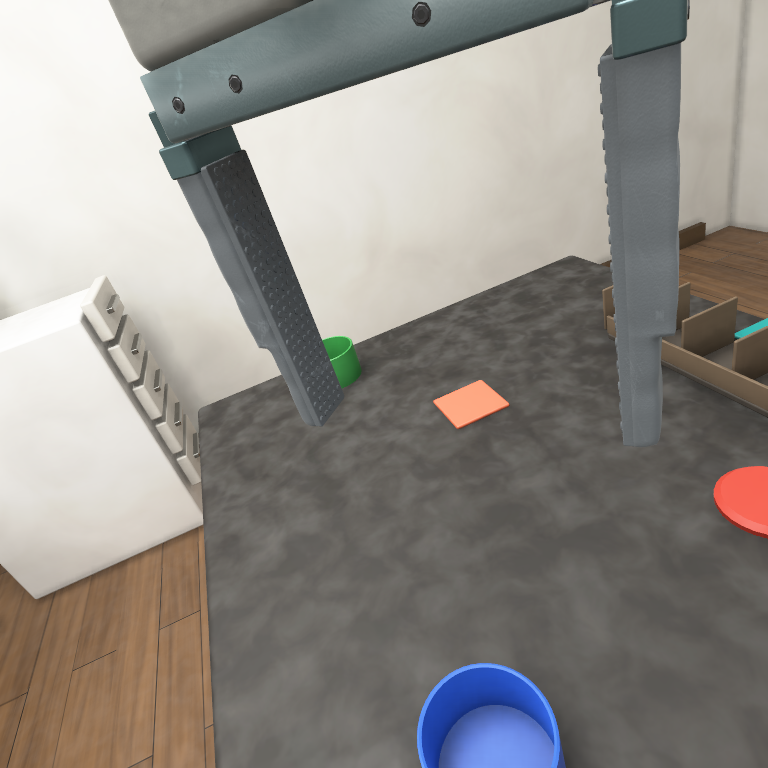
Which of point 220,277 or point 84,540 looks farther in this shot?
point 220,277

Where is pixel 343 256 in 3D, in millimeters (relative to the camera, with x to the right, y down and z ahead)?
(-171, -537, 2198)

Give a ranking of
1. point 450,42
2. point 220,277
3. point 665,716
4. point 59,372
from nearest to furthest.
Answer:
1. point 450,42
2. point 665,716
3. point 59,372
4. point 220,277

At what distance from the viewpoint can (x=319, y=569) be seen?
21.80 inches

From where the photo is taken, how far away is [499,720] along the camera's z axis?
0.39 meters

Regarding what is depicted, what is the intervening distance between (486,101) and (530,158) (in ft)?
1.06

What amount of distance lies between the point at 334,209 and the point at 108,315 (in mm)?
953

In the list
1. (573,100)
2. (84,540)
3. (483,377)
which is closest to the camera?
(483,377)

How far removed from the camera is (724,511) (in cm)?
47.5

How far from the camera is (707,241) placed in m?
2.74

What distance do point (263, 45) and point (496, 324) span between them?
79.5 cm

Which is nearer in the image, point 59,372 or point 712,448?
point 712,448

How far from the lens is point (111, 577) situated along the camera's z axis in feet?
5.97

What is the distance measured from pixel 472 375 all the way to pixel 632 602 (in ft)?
1.34

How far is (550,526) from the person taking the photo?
20.47 inches

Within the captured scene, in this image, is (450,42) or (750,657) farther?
(750,657)

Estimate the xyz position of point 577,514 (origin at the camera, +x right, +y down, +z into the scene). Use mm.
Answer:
(194, 131, 523)

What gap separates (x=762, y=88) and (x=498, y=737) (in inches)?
120.39

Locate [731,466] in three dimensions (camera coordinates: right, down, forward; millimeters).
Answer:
(347, 82, 521)

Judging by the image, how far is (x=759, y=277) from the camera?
7.570ft

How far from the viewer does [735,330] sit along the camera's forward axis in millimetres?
705

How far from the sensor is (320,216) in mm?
2098

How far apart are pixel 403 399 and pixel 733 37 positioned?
272.6 cm
